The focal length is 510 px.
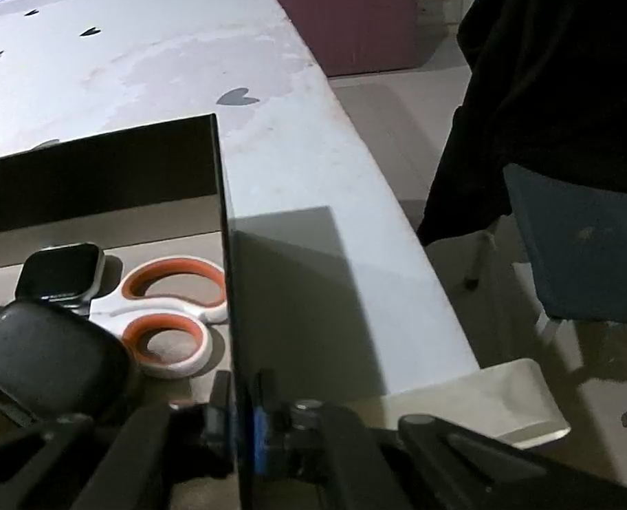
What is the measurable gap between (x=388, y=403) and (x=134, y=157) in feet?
0.50

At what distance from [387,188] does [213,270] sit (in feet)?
0.36

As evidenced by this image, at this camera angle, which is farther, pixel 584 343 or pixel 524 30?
pixel 584 343

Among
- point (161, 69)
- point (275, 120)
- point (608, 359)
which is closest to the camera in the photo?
point (275, 120)

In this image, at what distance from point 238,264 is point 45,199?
0.10 m

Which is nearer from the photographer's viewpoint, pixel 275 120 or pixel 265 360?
pixel 265 360

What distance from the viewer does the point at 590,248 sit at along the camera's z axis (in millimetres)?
674

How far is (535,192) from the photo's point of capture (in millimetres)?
761

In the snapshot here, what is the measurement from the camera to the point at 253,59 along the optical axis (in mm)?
408

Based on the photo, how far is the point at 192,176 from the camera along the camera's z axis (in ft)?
0.76

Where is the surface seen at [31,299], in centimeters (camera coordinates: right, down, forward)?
(-11.9, 1.9, 19.2)

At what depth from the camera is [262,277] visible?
0.24m

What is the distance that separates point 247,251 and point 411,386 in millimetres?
106

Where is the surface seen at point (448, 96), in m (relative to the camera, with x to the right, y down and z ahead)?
(0.495, -0.564, 1.733)

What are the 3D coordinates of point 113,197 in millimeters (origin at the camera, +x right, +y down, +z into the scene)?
(-96, -28, 232)

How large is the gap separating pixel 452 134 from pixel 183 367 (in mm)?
825

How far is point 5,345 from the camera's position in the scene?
6.88 inches

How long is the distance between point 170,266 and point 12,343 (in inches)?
3.30

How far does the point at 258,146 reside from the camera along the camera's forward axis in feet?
1.04

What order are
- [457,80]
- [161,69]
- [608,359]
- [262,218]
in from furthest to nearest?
1. [457,80]
2. [608,359]
3. [161,69]
4. [262,218]

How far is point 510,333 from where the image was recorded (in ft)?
3.38

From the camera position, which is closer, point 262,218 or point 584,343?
point 262,218

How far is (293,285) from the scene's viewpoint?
0.24 metres
